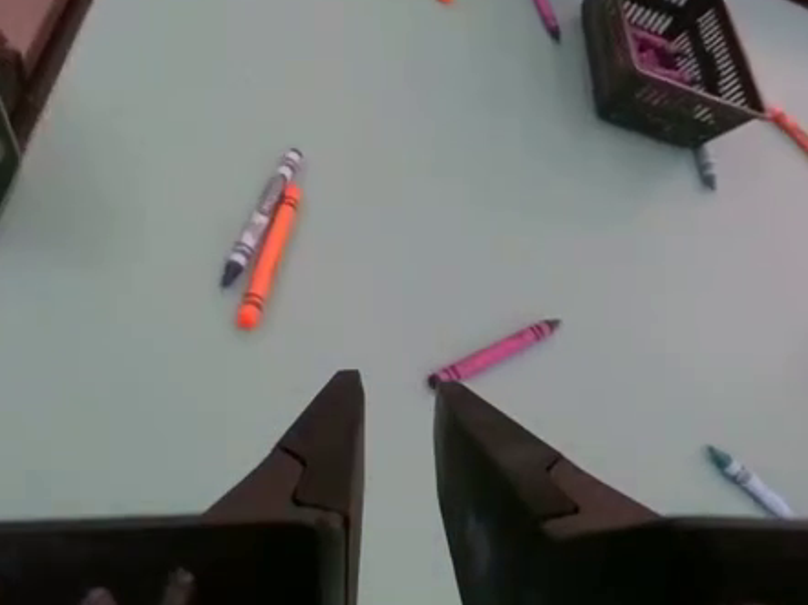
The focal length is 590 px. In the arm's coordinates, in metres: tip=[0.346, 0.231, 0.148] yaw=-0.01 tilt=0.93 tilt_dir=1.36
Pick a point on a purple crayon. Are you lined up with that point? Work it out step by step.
Purple crayon: at (494, 350)
Where the gripper would land, going straight down: (281, 542)
Offset right in the image: about 0.102 m
Offset up in the image: about 0.095 m
Image right, in the arm's axes = (cos(yaw), sin(yaw)) = (cos(-0.01), sin(-0.01)) = (1.000, -0.010)
Image up, in the arm's axes = (-sin(yaw), cos(yaw)) = (0.010, 1.000)
Move = offset right * image right + offset up * image up = 0.102 * (1.000, -0.010) + 0.095 * (0.010, 1.000) = (0.103, 0.094) m
Target = tip + move = (0.346, 0.231) + (0.103, 0.094) = (0.449, 0.325) m
Length of the move = sqrt(0.103^2 + 0.094^2) = 0.139 m
Lined up (within 0.02 m)? 0.139 >= 0.02, so no
